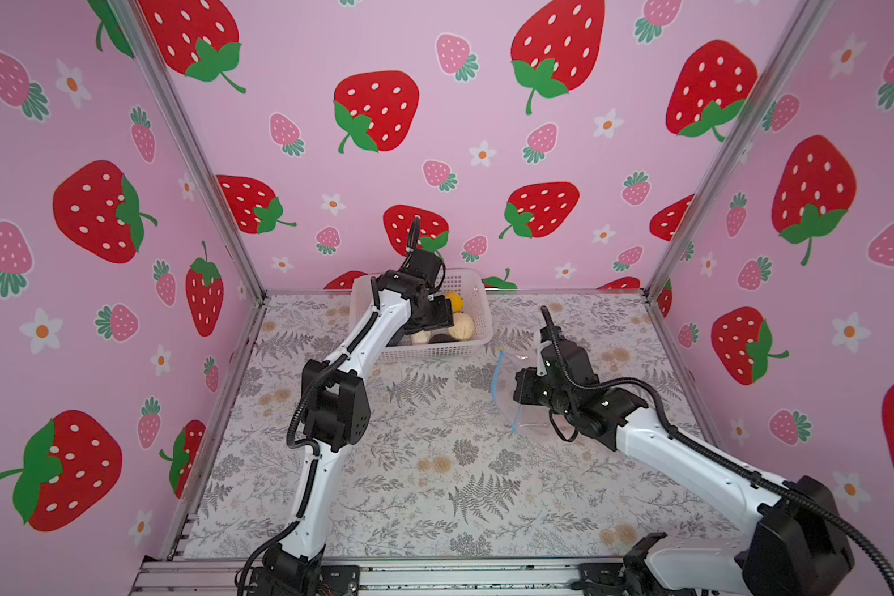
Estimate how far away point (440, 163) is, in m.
0.982
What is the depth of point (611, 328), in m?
1.160
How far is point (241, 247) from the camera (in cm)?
112.8
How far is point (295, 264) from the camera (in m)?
1.209
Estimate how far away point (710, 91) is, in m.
0.852
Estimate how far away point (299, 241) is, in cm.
113.7
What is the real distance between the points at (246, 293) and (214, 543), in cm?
68.6
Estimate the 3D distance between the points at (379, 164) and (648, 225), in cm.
72.3
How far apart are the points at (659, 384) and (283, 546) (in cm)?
91.4
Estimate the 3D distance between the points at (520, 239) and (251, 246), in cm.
74.3
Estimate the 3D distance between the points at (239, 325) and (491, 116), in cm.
88.0
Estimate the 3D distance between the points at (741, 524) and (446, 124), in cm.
86.2
